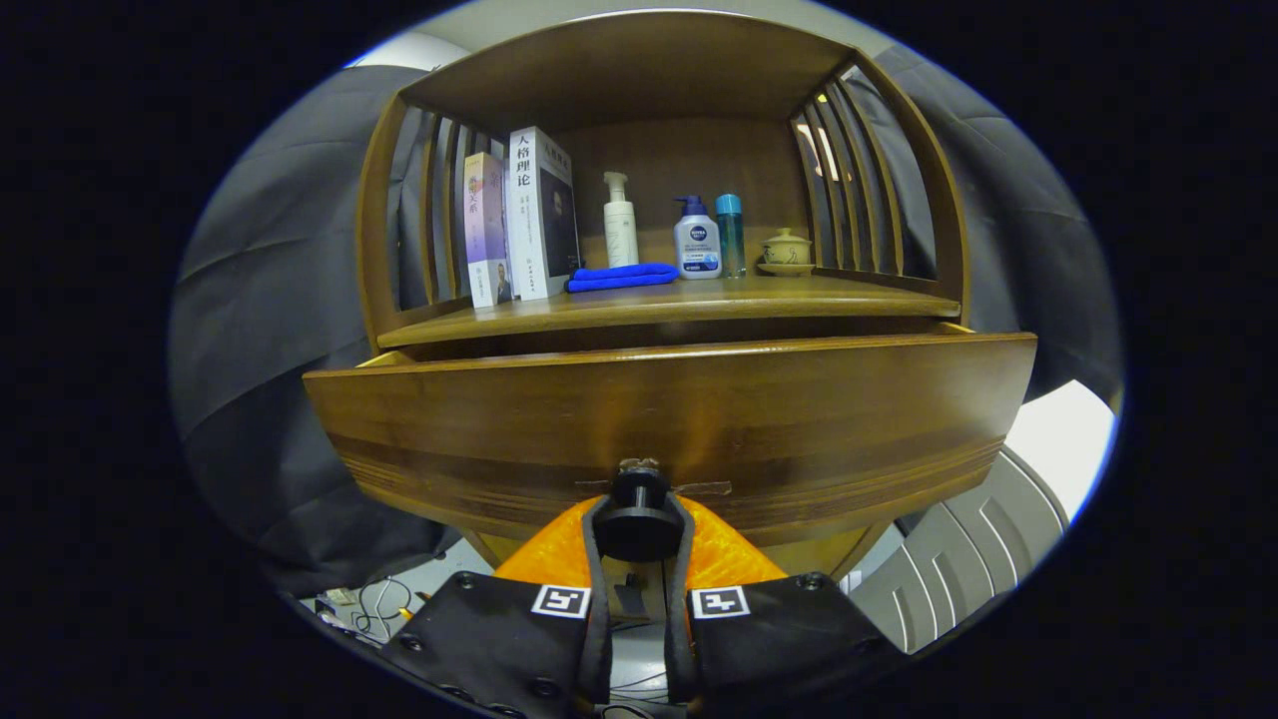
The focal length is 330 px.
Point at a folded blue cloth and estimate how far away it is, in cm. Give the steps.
Location: (623, 277)
Edge pixels: (567, 282), (678, 270)
Apparent span = sqrt((678 - 567)^2 + (282 - 270)^2) = 112 px
Real span: about 13.6 cm
Depth = focal length * real span / apparent span = 330 * 13.6 / 112 = 40.1 cm
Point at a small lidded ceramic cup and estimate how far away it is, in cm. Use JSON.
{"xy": [786, 251], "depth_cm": 40.1}
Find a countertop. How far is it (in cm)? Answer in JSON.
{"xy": [798, 298], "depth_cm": 19.7}
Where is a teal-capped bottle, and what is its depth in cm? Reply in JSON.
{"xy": [729, 236], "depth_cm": 40.6}
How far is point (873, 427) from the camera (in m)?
0.13
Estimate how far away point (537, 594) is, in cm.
6.1
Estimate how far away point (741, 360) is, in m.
0.12
